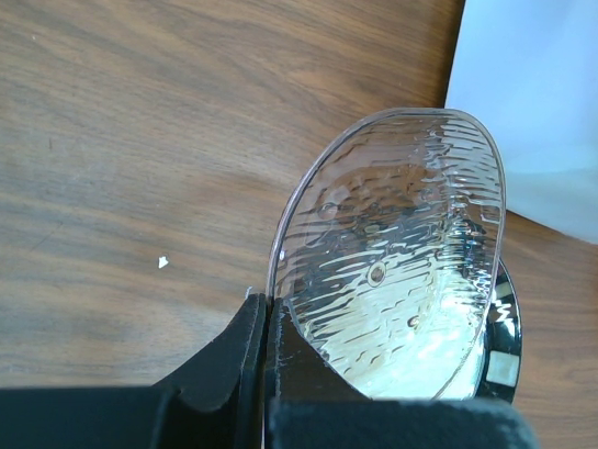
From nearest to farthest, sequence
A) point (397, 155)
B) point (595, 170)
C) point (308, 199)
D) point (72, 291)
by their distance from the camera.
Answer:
point (308, 199), point (397, 155), point (595, 170), point (72, 291)

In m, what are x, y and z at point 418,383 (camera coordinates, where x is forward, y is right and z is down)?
(0.195, 0.055, 0.073)

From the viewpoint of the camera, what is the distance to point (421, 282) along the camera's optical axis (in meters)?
0.193

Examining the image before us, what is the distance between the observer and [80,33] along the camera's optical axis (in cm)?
25.0

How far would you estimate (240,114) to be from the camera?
11.44 inches

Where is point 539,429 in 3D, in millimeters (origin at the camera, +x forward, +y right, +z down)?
(32, 18, 16)

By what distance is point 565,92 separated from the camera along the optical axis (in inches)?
8.89

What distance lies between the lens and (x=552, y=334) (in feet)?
1.382

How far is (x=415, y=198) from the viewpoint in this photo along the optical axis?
0.602 ft

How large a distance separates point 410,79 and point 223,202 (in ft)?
0.620

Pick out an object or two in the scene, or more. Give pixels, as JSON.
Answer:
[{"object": "clear glass plate", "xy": [396, 265]}]

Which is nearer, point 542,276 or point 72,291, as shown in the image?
point 72,291

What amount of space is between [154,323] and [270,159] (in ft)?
0.434

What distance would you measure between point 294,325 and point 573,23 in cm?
23.0

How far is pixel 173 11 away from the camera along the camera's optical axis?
10.75 inches

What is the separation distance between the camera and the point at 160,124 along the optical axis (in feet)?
0.878

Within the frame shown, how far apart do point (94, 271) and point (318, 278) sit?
6.26 inches

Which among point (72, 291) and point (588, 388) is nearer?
point (72, 291)
